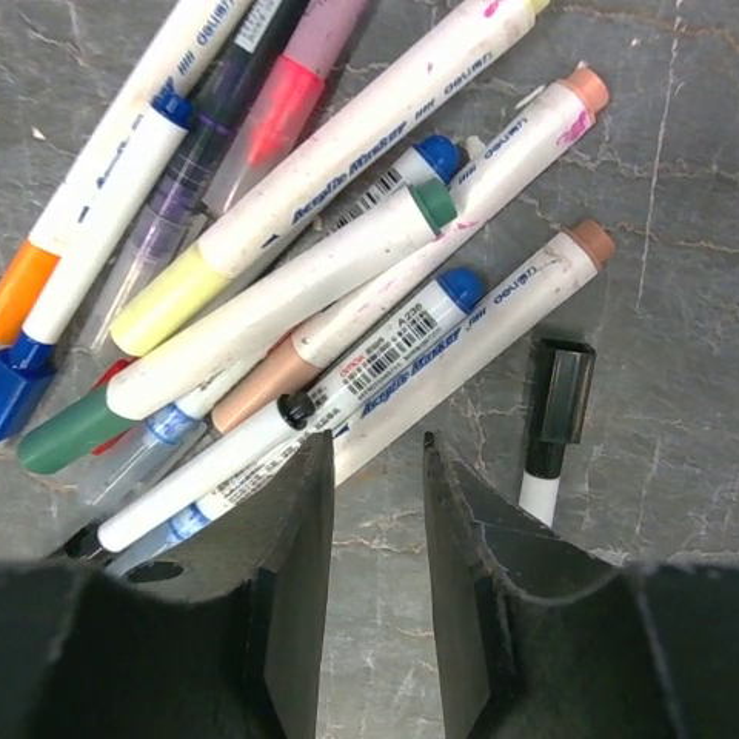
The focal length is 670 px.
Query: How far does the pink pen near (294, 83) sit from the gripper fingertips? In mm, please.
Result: 85 millimetres
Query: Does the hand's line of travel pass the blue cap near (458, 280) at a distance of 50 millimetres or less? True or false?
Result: true
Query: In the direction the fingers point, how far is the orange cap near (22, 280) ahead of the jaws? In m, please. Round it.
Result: 0.04 metres
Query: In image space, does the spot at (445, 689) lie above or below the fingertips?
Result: below
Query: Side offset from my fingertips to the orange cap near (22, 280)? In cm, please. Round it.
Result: left: 9 centimetres
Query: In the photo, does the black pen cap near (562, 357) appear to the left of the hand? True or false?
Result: false
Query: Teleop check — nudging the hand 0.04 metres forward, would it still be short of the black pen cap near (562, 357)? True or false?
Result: false
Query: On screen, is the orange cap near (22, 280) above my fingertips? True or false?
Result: true
